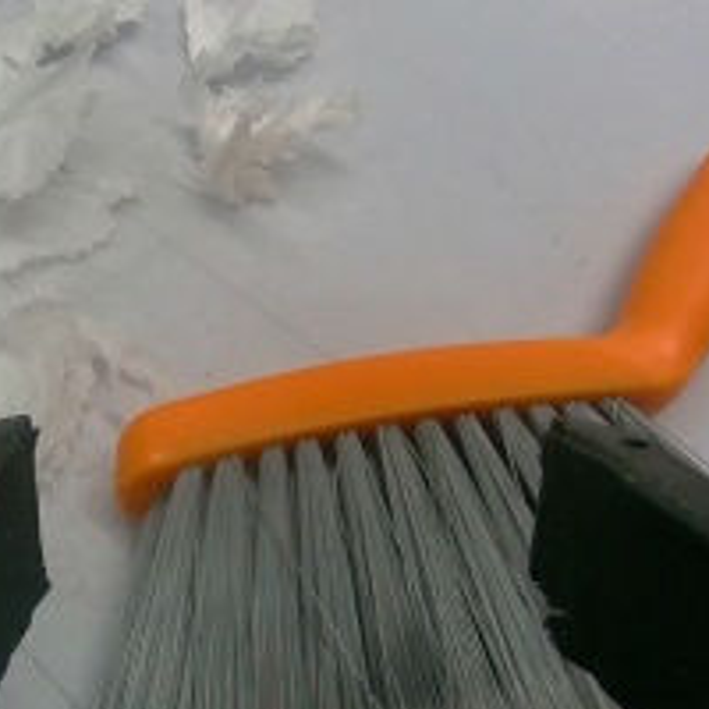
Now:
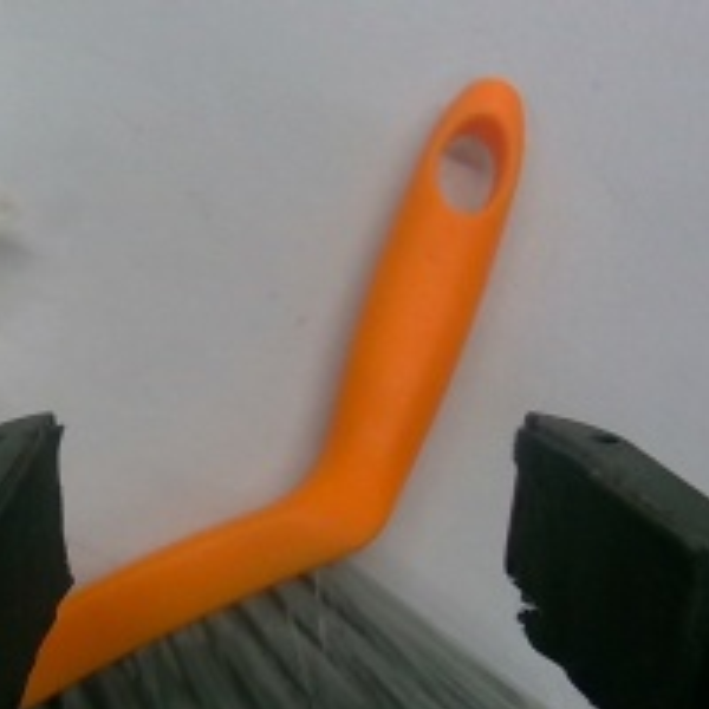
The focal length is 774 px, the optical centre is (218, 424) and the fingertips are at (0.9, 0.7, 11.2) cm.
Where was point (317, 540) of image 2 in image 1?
[623, 371]
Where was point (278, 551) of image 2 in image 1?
[585, 370]
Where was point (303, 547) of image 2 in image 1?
[608, 373]
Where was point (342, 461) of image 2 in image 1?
[643, 324]
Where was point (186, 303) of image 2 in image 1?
[479, 226]
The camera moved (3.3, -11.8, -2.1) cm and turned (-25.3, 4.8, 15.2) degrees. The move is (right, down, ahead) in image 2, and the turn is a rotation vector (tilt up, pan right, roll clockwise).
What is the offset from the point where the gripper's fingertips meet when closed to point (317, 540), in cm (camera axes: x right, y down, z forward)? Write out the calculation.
Match in image 1: (623, 371)
Lens distortion: small
Corrected for the turn = (623, 371) rotated by (25.3, -4.8, -15.2) degrees = (525, -113)
Disparity in y = -113 - 540 = -653 px
Pixels from centre = -113 - 424 = -537 px
Depth = (focal length * move down - pixels from centre * move ahead) / disparity = (774 * (-11.8) - (-537) * (-2.1)) / (-653) = (-9133.2 - 1127.7) / (-653) = -10260.9 / (-653) = 15.7 cm
Right of the camera = (x - centre x) * depth / focal length = (317 - 218) * 15.7 / 774 = 2.0 cm
Down from the camera = (y - centre y) * depth / focal length = (540 - 424) * 15.7 / 774 = 2.4 cm
From the fingertips = (right, down, depth) - fingertips = (2.0, 2.4, 15.7) - (0.9, 0.7, 11.2) = (1.1, 1.7, 4.5) cm
Between the fingers? no
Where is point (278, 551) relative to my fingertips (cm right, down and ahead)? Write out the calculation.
Match in image 1: (585, 370)
Lens distortion: small
Corrected for the turn = (585, 370) rotated by (25.3, -4.8, -15.2) degrees = (484, -103)
Disparity in y = -103 - 551 = -654 px
Pixels from centre = -103 - 424 = -527 px
Depth = (focal length * move down - pixels from centre * move ahead) / disparity = (774 * (-11.8) - (-527) * (-2.1)) / (-654) = (-9133.2 - 1106.7) / (-654) = -10239.9 / (-654) = 15.7 cm
Right of the camera = (x - centre x) * depth / focal length = (278 - 218) * 15.7 / 774 = 1.2 cm
Down from the camera = (y - centre y) * depth / focal length = (551 - 424) * 15.7 / 774 = 2.6 cm
From the fingertips = (right, down, depth) - fingertips = (1.2, 2.6, 15.7) - (0.9, 0.7, 11.2) = (0.3, 1.9, 4.5) cm
Between the fingers? no
